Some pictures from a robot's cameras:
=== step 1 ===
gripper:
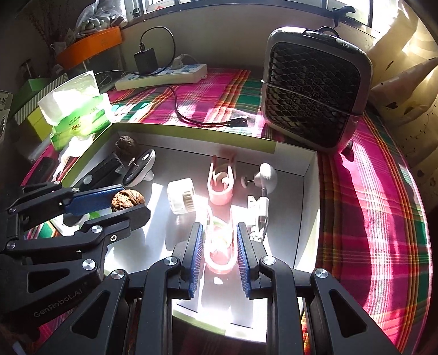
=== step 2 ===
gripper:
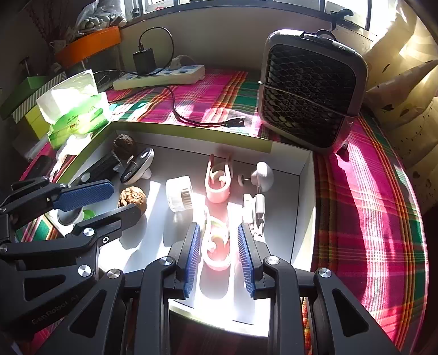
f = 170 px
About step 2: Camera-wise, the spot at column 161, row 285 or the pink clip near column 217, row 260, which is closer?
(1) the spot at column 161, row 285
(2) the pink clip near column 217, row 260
(1) the spot at column 161, row 285
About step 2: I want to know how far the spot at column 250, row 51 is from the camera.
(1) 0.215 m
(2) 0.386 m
(2) 0.386 m
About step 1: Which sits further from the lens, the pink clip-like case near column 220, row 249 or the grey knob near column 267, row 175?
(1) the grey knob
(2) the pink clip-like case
(1) the grey knob
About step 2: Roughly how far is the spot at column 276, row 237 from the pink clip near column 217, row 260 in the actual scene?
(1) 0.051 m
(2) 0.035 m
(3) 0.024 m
(1) 0.051 m
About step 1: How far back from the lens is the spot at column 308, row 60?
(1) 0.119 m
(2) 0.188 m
(1) 0.119 m
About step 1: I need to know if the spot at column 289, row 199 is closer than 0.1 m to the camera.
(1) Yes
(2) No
(2) No
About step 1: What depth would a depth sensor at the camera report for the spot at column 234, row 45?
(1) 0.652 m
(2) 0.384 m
(2) 0.384 m
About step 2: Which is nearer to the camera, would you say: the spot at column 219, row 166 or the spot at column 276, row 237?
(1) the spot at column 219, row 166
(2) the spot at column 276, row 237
(2) the spot at column 276, row 237
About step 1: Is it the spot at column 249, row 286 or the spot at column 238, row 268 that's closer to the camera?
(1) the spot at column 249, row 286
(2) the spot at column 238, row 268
(1) the spot at column 249, row 286
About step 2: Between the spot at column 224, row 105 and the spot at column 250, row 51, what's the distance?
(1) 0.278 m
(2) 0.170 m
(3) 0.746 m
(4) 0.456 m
(1) 0.278 m
